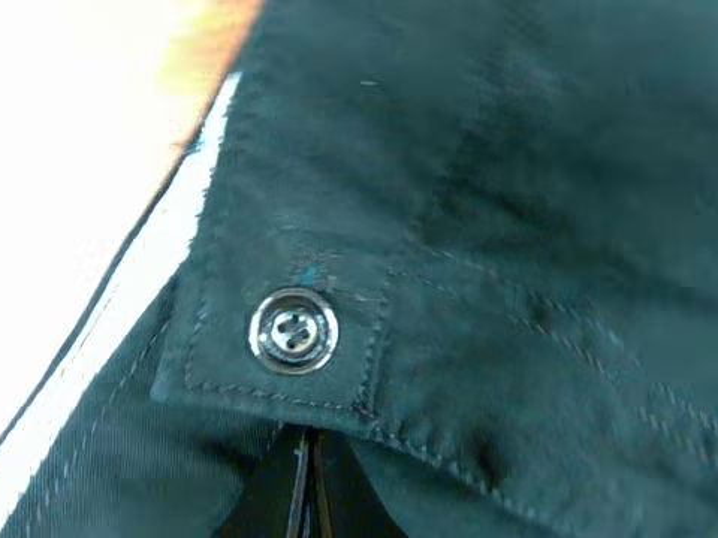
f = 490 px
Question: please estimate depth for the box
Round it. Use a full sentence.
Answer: This photo doesn't show any box.

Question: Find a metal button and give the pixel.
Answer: column 292, row 329

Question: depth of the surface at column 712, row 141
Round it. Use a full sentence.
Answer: The surface at column 712, row 141 sits 5 inches from the camera.

